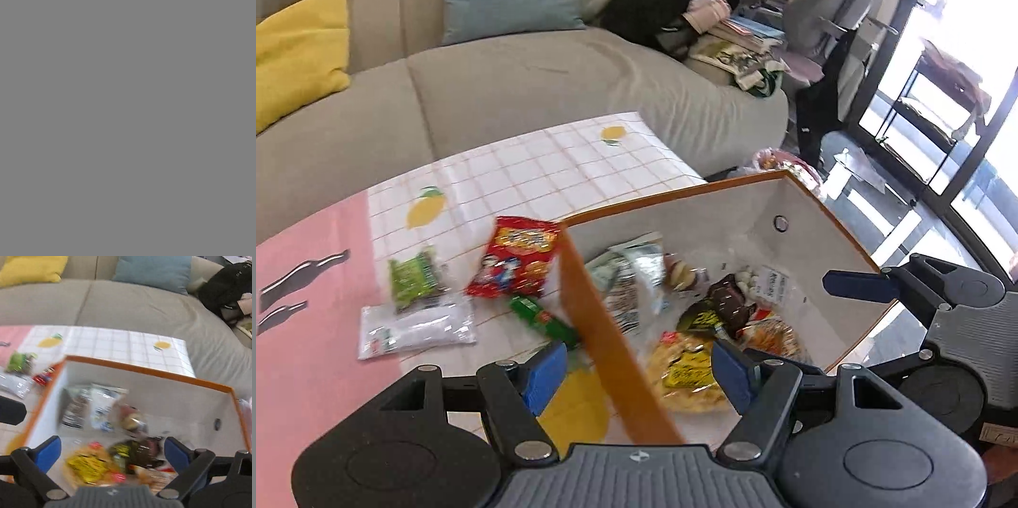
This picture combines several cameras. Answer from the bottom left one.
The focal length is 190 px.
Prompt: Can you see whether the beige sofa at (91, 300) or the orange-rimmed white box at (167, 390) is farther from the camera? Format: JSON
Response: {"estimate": "beige sofa"}

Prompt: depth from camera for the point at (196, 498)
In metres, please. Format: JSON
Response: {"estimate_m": 0.052}

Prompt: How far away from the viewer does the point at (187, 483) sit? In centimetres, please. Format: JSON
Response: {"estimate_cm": 6.1}

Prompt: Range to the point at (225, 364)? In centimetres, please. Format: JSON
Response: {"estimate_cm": 70.5}

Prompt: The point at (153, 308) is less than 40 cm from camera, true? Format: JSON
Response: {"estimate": false}

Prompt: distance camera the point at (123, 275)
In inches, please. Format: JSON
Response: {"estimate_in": 38.5}

